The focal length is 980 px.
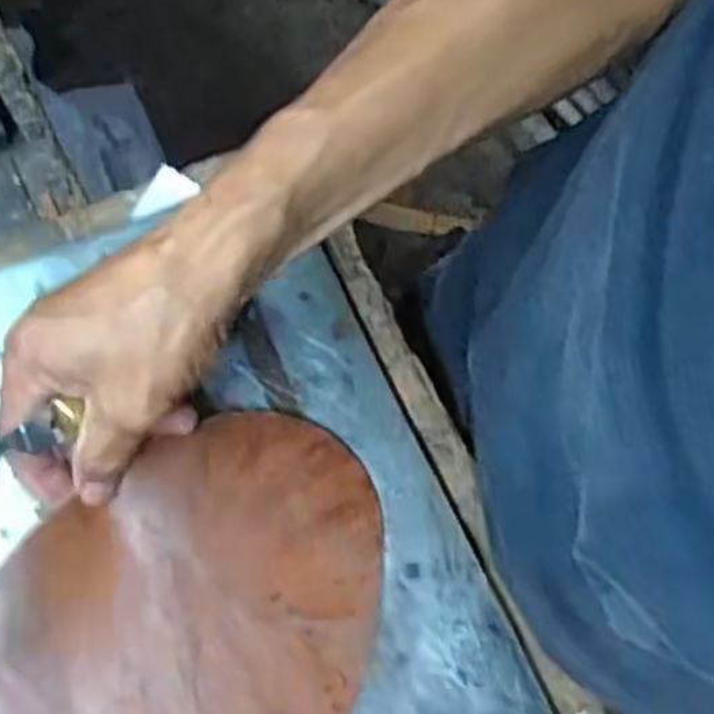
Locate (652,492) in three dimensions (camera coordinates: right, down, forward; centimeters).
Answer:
(8.9, 4.1, 31.1)

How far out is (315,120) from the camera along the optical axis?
35.4cm

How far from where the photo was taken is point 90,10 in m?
1.617

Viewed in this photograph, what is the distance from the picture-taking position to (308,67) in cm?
178.7

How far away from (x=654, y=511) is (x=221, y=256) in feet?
0.540

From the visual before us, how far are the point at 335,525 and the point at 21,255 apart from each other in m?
0.196

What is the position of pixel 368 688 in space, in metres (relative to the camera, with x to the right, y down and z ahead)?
(0.004, 0.137, 0.411)

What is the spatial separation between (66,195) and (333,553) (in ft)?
0.784

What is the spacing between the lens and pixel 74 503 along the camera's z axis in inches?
15.74

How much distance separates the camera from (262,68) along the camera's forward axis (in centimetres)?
178.4

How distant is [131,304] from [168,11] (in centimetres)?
146.5

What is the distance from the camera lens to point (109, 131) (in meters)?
1.320

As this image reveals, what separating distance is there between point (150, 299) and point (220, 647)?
0.154 m

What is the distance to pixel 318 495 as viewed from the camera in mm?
426

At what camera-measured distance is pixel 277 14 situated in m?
1.712

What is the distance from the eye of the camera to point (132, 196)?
0.471 metres

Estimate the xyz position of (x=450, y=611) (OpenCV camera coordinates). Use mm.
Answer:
(38, 107, 423)

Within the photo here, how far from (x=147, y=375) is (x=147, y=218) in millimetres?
134
